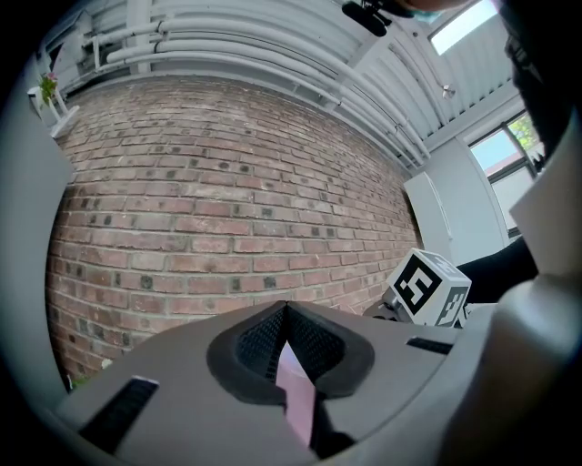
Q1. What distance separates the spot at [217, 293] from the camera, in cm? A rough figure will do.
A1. 34 centimeters.

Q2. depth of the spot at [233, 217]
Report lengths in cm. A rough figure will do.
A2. 43 centimeters.

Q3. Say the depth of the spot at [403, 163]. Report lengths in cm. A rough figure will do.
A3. 179 centimeters.

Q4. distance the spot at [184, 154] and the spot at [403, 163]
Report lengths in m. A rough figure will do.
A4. 2.83 meters.

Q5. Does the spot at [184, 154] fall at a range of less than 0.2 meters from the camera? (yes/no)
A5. No.

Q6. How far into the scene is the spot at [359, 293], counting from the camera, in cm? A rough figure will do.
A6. 57 centimeters.

